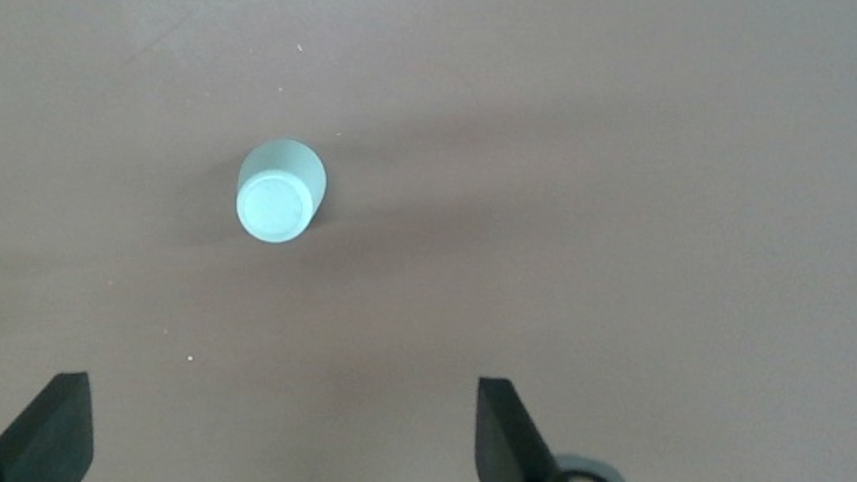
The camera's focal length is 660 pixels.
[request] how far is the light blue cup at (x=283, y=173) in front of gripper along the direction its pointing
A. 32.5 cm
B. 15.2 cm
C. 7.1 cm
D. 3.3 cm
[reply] A. 32.5 cm
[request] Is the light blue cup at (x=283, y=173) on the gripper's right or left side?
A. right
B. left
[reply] B. left
